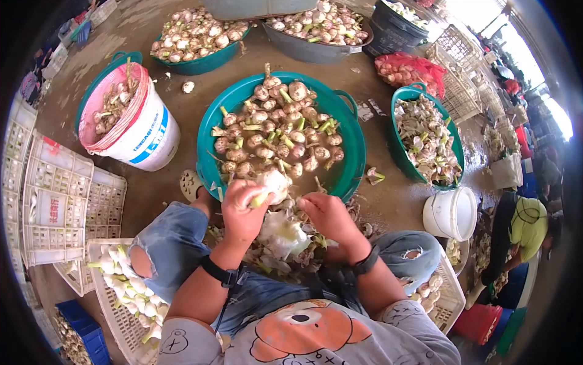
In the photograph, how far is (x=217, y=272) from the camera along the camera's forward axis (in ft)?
0.899

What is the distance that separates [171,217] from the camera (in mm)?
363

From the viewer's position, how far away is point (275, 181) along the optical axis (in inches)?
12.91

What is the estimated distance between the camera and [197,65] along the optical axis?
0.646 m

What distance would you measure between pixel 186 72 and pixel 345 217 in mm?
983

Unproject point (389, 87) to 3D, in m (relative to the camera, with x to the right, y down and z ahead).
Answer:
(0.628, -0.608, 0.975)

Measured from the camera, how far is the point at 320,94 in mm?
672

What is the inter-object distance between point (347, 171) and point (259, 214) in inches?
17.16

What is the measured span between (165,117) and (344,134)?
26.29 inches

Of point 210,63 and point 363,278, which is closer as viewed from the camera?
point 363,278

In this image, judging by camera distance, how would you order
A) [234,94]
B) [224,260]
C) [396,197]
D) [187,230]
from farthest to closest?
[396,197] > [234,94] > [187,230] > [224,260]

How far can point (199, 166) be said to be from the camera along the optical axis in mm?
514

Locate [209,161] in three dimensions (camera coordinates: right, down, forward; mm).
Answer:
(-264, -68, 566)

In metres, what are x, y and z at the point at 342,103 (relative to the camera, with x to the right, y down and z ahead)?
(0.193, -0.294, 0.642)

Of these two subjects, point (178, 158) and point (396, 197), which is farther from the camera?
point (396, 197)

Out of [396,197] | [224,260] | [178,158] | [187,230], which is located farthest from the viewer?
[396,197]

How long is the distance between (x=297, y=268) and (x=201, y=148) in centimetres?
48.9

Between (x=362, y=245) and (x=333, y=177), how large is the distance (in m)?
0.369

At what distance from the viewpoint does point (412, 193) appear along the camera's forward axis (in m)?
0.831

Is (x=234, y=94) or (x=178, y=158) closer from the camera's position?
(x=234, y=94)

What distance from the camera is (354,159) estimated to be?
633mm

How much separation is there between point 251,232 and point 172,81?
958 millimetres

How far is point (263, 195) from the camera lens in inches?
11.88
